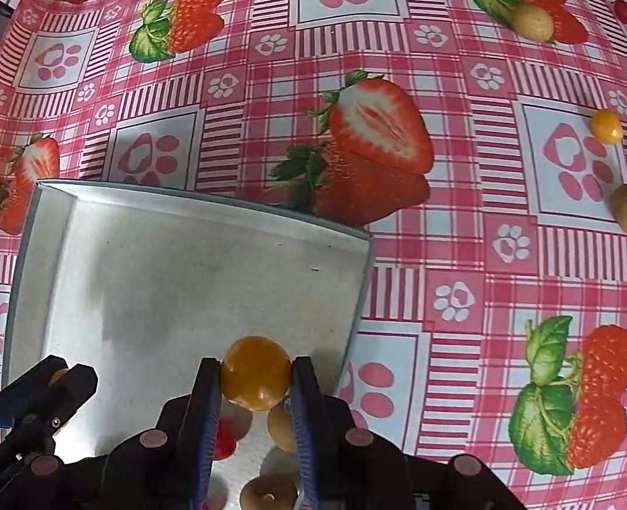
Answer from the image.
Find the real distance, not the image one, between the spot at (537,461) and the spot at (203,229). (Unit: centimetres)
21.7 cm

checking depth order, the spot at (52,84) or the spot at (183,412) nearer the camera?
the spot at (183,412)

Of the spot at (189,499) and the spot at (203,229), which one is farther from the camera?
the spot at (203,229)

